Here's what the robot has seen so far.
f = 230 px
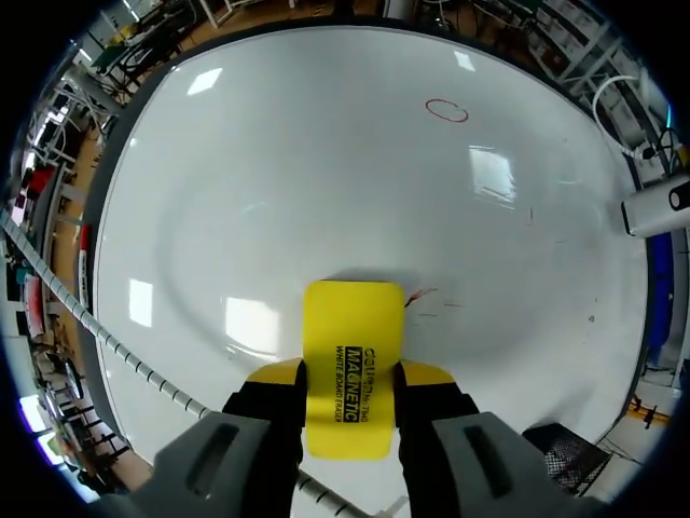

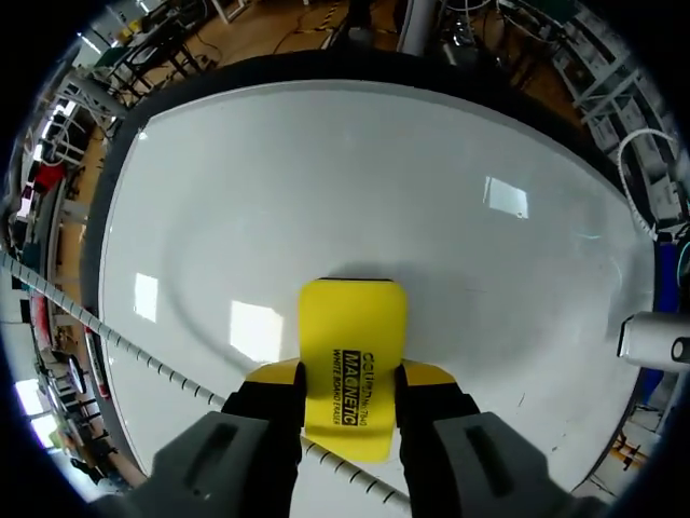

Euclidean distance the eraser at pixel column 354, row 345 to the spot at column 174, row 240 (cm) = 15.9
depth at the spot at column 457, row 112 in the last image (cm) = 13.7
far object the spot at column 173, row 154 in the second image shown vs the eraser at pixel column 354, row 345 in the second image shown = spot at column 173, row 154 in the second image shown
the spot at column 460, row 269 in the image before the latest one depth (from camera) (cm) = 13.4
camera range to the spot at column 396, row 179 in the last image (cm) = 13.6
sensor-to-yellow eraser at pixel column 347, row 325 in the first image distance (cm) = 11.0
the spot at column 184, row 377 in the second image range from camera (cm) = 13.1
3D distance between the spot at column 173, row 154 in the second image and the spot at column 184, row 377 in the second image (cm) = 20.1
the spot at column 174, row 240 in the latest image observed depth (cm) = 14.1
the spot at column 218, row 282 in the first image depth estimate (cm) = 13.4
